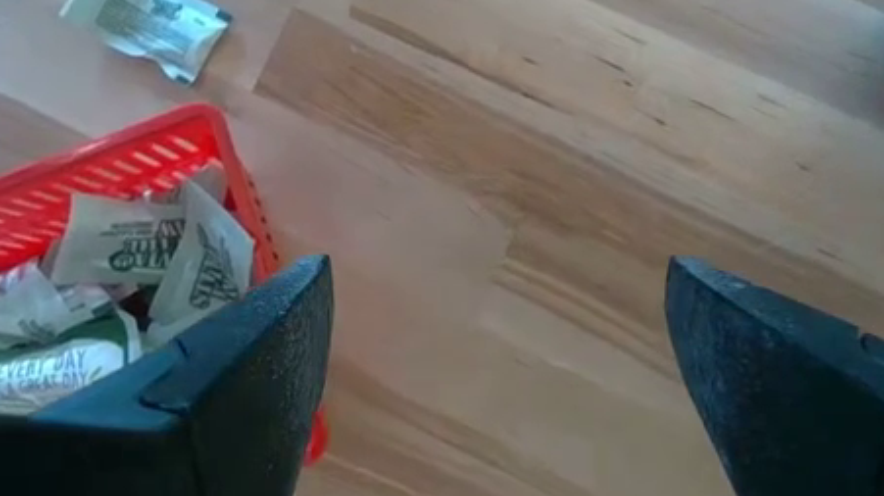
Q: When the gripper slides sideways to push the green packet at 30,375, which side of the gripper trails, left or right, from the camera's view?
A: Right.
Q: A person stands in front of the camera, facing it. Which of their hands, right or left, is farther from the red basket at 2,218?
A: Left.
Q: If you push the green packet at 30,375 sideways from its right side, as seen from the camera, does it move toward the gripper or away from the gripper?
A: Away from the gripper.
